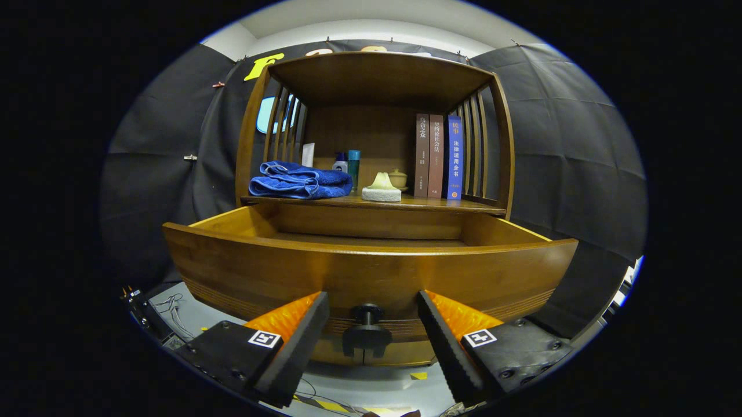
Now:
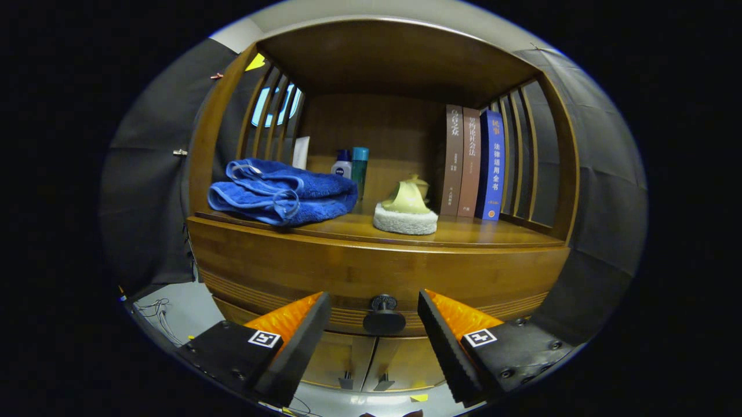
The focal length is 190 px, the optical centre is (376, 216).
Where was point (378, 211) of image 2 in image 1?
[363, 190]
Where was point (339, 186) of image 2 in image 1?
[339, 177]
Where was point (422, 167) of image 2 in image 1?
[403, 162]
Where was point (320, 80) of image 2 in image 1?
[319, 95]
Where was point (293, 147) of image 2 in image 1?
[301, 151]
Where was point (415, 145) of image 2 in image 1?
[397, 145]
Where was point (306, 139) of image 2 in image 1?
[312, 144]
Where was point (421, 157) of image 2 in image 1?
[402, 155]
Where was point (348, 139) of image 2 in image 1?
[343, 143]
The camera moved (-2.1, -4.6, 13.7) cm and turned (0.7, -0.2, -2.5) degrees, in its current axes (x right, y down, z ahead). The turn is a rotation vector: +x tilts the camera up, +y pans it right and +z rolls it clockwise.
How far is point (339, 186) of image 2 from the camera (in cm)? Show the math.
In image 1: (339, 177)
Lens distortion: small
Without the rotation = (339, 177) rotated by (-0.7, 0.2, 2.5) degrees = (341, 178)
Shift in y = 178 - 186 = -8 px, too small to triangulate
Depth by eye ~ 26.1 cm
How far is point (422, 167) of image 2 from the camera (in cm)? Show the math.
In image 1: (403, 162)
Lens distortion: too large to triangulate
Depth by eye ~ 48.8 cm
